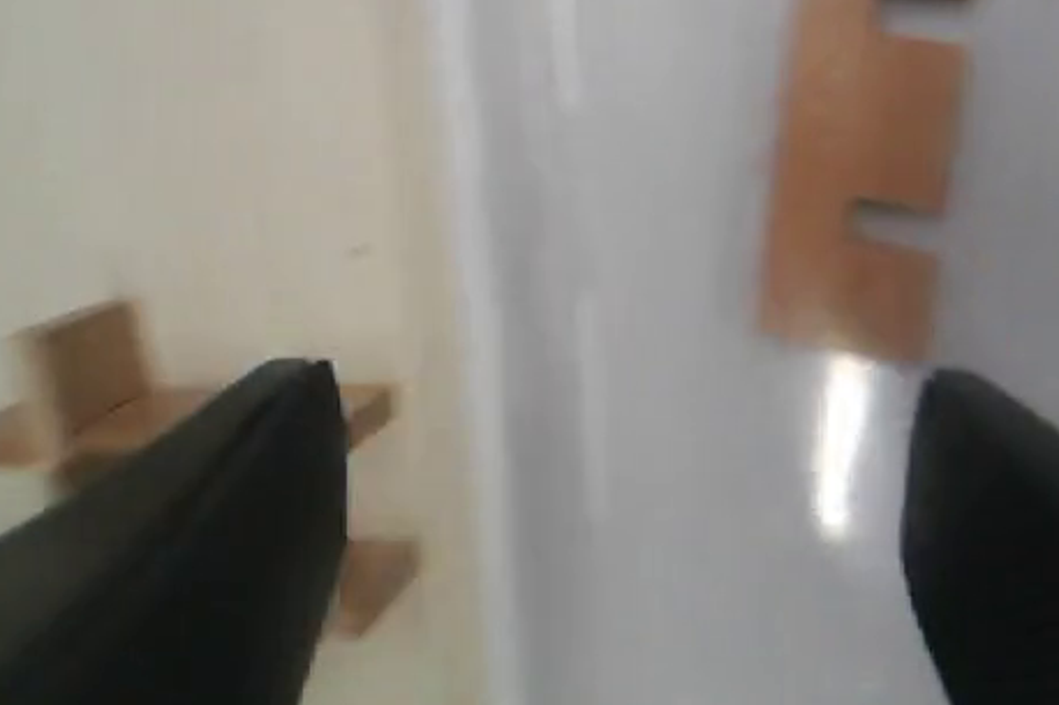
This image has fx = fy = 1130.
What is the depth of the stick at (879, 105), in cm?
16.5
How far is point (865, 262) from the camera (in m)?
0.176
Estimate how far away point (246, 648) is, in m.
0.096
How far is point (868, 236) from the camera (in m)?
0.176
